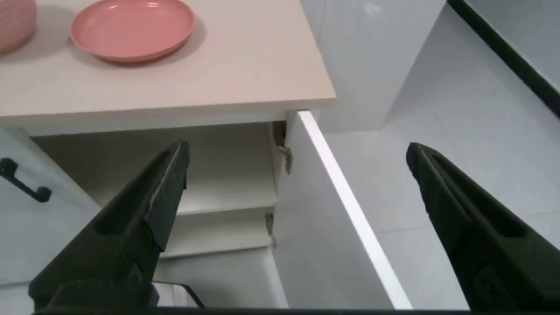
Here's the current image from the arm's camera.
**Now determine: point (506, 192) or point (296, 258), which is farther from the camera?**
Point (506, 192) is the more distant one.

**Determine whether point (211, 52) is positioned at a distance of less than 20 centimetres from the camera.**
Nope

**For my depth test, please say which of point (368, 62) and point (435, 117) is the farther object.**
Point (435, 117) is further away.

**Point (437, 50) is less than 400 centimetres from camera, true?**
Yep

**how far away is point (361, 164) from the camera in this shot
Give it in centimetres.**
It's 125 centimetres away.

